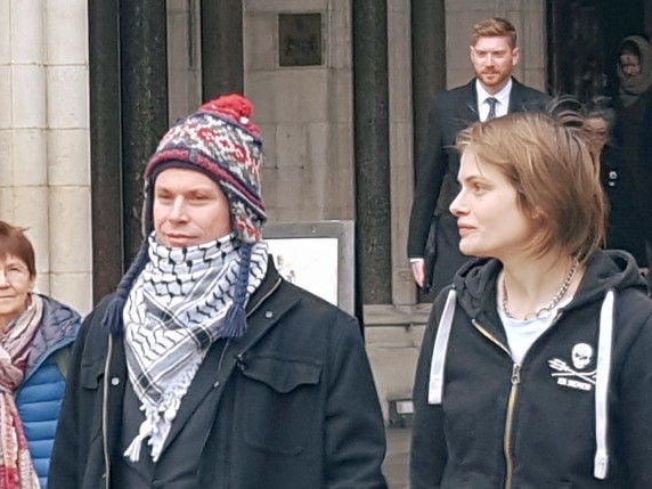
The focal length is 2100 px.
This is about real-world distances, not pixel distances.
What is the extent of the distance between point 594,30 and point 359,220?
2083 millimetres

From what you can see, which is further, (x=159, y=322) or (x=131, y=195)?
(x=131, y=195)

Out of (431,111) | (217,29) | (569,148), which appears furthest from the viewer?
(217,29)

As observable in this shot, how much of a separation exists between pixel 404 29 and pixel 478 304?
28.5 ft

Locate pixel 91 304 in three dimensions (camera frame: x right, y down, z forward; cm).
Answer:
(-113, 29, 1012)

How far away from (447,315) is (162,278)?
632 millimetres

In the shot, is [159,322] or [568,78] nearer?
[159,322]

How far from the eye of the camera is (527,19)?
42.2 ft

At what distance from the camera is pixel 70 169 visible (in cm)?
980

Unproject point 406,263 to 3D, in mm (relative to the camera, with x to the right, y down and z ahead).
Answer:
(489, 118, 12774)

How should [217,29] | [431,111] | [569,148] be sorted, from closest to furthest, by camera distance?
1. [569,148]
2. [431,111]
3. [217,29]

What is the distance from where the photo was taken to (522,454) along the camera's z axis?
4016mm

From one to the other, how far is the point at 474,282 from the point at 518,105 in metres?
3.96

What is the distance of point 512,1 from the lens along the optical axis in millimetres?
12813

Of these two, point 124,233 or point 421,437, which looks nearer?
point 421,437

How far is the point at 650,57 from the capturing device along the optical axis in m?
12.1

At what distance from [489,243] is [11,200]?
597 centimetres

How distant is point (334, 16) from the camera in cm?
1283

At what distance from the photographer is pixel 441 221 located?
27.9ft

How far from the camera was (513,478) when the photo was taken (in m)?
4.03

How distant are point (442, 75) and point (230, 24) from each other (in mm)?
1361

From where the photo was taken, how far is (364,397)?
14.5 feet

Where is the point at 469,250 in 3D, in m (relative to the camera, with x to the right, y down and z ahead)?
(0.28, 0.01, 4.11)
